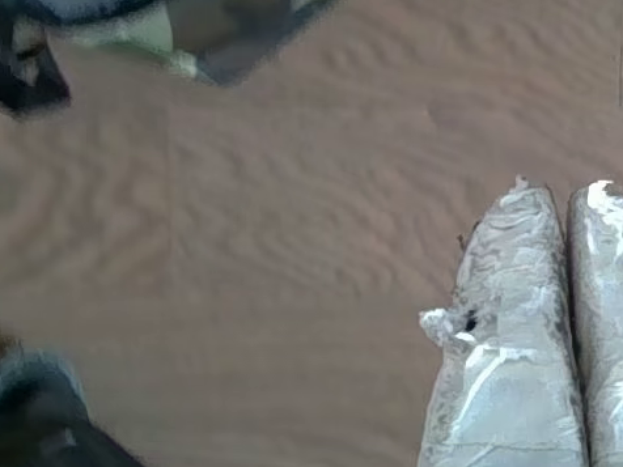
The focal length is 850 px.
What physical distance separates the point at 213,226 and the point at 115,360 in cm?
11.6

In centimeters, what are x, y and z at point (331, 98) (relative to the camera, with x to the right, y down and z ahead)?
(1.6, -8.7, 56.3)

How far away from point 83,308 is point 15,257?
0.057 metres

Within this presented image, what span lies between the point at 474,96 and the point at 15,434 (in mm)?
324

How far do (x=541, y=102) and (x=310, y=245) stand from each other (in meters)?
0.178

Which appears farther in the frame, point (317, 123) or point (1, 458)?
point (317, 123)

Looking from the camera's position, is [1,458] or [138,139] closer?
[1,458]

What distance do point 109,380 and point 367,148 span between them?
24.0 centimetres

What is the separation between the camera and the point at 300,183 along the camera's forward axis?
0.572 meters

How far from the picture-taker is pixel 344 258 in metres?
0.569

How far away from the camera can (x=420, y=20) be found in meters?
0.545

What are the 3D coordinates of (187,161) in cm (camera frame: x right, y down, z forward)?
(-7.8, -4.7, 59.0)

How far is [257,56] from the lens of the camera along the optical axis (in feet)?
1.764

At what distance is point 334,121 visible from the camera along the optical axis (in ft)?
1.848

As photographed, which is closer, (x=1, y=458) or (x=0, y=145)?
(x=1, y=458)

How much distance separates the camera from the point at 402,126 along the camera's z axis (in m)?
0.552

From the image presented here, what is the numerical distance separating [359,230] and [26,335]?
0.243 m

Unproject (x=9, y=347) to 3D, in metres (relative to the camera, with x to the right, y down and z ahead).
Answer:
(-0.202, 0.079, 0.632)

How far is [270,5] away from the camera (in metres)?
0.467

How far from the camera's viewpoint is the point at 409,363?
564 mm

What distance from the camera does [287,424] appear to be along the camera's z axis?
588mm
